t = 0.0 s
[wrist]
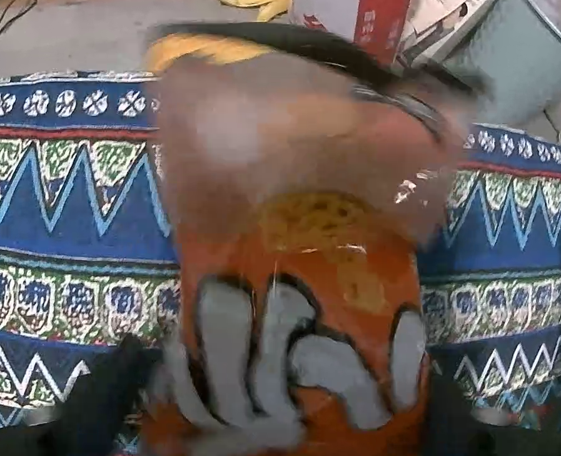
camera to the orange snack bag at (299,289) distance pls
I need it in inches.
2.8 in.
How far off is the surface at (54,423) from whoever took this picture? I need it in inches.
2.5 in or so.
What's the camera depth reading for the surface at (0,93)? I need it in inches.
About 4.9 in from the camera.
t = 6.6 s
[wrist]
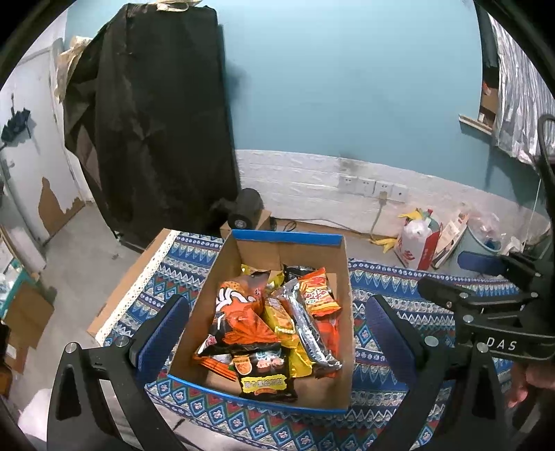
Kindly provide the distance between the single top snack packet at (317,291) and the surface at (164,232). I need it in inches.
Somewhere around 19.4 in.
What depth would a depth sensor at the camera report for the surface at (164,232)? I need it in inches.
23.2 in, roughly.
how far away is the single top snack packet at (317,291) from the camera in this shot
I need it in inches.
Depth: 12.9 in.
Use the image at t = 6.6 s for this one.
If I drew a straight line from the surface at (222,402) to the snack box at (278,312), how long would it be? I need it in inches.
They're about 7.3 in apart.
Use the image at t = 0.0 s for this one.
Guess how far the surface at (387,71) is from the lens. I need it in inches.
It's 3.3 in away.
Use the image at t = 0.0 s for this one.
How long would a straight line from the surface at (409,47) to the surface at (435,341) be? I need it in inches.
About 24.8 in apart.
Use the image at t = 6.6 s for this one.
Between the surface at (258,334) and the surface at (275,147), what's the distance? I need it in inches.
My estimate is 33.9 in.
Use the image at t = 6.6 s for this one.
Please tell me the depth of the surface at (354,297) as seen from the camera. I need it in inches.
I'd estimate 15.6 in.
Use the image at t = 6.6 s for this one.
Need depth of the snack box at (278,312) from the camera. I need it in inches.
The camera is 12.3 in from the snack box at (278,312).
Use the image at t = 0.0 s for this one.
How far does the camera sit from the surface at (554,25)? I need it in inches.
That's 16.4 in.
